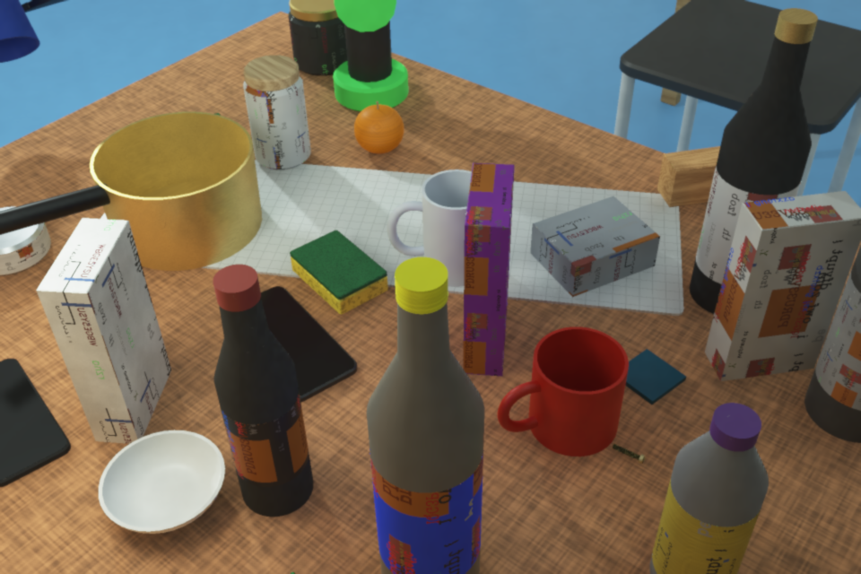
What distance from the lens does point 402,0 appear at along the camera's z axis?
318.1 cm

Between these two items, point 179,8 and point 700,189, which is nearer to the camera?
point 700,189

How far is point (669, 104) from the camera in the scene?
2628 millimetres

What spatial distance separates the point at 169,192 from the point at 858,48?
1469 mm

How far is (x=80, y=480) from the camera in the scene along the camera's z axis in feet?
2.595

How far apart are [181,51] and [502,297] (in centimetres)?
240.0

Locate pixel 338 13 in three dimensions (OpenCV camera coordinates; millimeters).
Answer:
(-113, -338, 1149)

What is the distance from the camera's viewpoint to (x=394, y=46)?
115.28 inches

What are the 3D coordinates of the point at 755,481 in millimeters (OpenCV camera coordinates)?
(213, 127, 610)

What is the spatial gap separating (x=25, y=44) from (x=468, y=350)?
74.4 centimetres

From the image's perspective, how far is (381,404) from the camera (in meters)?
0.576

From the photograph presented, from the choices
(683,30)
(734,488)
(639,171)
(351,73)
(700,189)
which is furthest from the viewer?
(683,30)

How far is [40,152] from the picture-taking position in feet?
3.867

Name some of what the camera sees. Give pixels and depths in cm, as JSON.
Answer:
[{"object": "tile", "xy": [652, 377], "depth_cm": 86.2}, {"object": "sponge", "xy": [339, 271], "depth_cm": 94.7}]

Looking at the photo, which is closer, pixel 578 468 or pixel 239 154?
pixel 578 468

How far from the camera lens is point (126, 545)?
742mm

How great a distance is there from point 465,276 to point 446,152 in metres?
0.398

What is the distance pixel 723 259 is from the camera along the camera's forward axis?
88.9 centimetres
